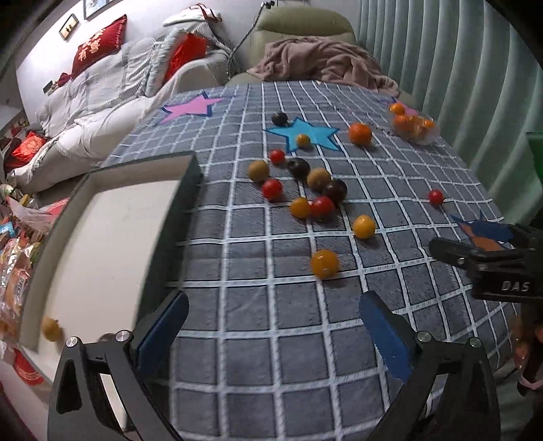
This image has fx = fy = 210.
Input: Of the two, the blanket at x=319, y=60 and the grey checked tablecloth at x=271, y=322, which is closest to the camera?
a) the blanket
b) the grey checked tablecloth
Output: b
Input: Compare the yellow fruit at x=324, y=264 with the white tray at x=102, y=244: which one is closer to the camera?
a) the yellow fruit
b) the white tray
Output: a
Input: Teleop here, how wide is the yellow fruit at x=324, y=264 so I can set the jaws?
a) 4.8 centimetres
b) 2.3 centimetres
c) 3.4 centimetres
Output: b
